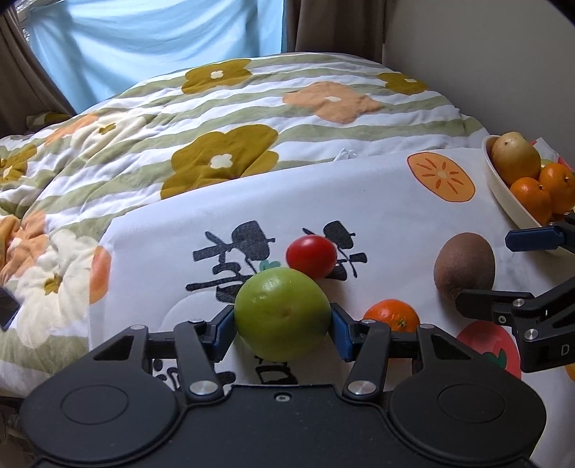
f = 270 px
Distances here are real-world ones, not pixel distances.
pixel (x=346, y=191) ↔ pixel (x=332, y=231) distance - 5.0 centimeters.
farther from viewpoint pixel (x=338, y=195) vs pixel (x=351, y=71) - Pixel (x=351, y=71).
est. distance pixel (x=114, y=84) to pixel (x=338, y=195) - 142.4 centimeters.
pixel (x=346, y=191) vs pixel (x=71, y=350) nearer camera - Pixel (x=346, y=191).
camera range to pixel (x=114, y=84) - 97.2 centimeters.
estimated depth of pixel (x=332, y=231) - 20.8 centimeters.
pixel (x=340, y=436) → pixel (x=351, y=71) length - 111.4 centimeters.
pixel (x=340, y=436) z-depth - 4.6 centimeters.
